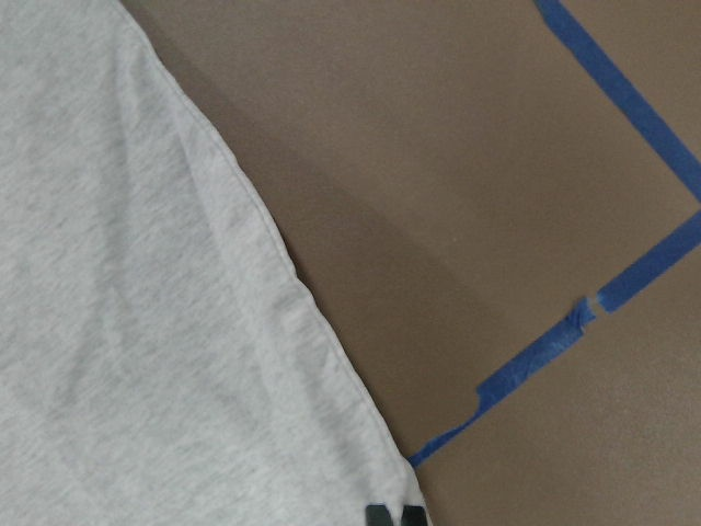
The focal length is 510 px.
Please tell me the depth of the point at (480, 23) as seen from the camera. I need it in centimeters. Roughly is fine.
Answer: The point at (480, 23) sits about 21 centimeters away.
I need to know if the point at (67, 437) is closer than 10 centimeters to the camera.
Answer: no
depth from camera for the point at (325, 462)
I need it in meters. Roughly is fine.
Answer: Roughly 0.20 meters.
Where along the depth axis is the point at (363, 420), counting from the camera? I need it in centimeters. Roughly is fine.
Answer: Looks like 20 centimeters.
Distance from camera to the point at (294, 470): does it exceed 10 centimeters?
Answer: yes
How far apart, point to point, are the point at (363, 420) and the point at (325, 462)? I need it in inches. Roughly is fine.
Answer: Somewhere around 1 inch.
